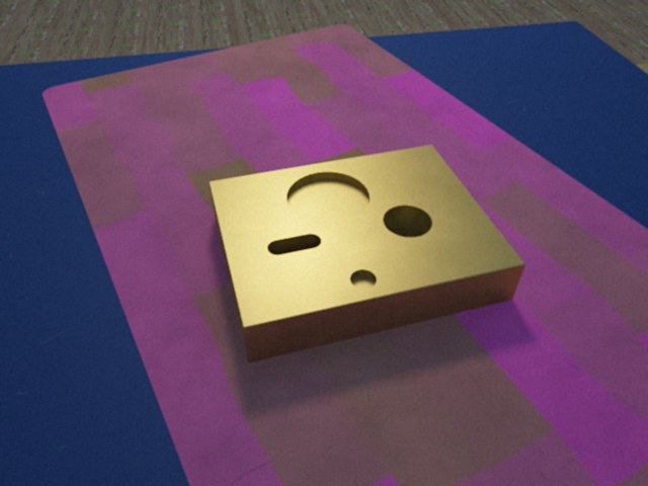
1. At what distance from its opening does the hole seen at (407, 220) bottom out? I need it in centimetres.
1.8
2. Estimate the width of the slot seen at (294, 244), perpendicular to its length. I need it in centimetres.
1.2
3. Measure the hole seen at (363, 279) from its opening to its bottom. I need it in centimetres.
0.5
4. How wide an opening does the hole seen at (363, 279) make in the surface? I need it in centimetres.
1.4
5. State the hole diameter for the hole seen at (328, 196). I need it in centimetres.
5.0
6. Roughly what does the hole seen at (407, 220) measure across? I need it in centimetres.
2.8
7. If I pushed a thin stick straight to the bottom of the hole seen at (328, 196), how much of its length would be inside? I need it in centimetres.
0.6
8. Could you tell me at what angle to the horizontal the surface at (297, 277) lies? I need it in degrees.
0
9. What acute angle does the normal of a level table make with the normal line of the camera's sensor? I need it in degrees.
46
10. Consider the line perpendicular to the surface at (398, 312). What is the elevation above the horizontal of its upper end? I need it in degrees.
0
